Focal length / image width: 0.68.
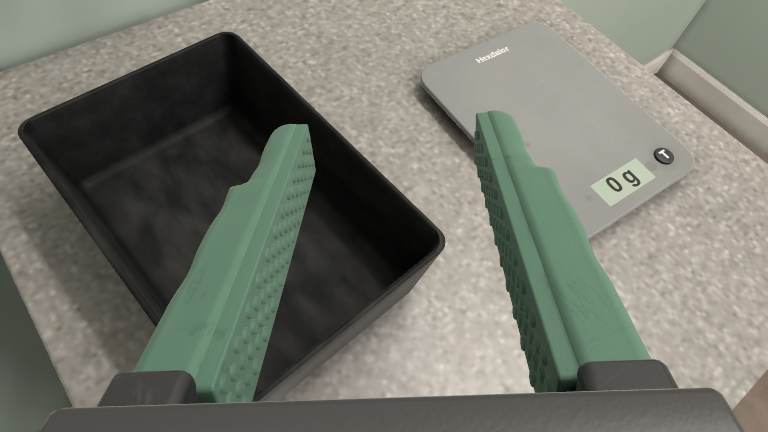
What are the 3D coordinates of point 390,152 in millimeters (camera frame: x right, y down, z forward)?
(6, -56, 469)

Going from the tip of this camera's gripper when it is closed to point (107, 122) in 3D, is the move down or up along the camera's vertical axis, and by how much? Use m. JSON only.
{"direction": "up", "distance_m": 0.047}

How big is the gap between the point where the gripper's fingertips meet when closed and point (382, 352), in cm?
24.0

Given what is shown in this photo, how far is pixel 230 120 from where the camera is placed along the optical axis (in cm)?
46.3

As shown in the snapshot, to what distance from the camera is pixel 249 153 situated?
447mm

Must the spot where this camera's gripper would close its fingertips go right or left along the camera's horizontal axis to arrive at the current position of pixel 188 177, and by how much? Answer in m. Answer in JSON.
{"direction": "left", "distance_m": 0.161}

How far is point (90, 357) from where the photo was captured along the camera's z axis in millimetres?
352

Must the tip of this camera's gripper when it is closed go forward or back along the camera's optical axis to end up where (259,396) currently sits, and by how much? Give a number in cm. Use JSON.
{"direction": "forward", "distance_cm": 11.3}

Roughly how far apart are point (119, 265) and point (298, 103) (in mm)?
168

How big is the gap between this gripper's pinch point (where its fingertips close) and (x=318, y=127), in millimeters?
232

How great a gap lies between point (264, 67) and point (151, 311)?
0.203m

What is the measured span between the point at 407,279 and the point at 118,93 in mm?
252

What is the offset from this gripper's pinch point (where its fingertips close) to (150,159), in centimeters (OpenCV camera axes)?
(-19.4, -2.3, 26.6)

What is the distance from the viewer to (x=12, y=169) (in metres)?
0.419

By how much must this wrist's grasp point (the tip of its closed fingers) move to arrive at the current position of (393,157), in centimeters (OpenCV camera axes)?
(0.6, -2.8, 30.0)

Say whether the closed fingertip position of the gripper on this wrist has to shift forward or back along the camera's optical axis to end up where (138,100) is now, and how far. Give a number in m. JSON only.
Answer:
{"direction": "forward", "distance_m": 0.235}

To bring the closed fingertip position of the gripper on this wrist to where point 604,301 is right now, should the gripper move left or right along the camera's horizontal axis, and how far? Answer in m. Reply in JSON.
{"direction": "right", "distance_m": 0.034}

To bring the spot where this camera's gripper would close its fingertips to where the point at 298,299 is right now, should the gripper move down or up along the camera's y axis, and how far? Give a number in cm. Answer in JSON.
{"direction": "down", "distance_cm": 8.4}

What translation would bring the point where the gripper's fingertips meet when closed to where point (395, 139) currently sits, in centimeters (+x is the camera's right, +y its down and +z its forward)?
(0.8, -4.6, 31.0)

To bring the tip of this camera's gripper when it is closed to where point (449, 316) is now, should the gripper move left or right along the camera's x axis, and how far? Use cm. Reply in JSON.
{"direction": "right", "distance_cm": 4.6}
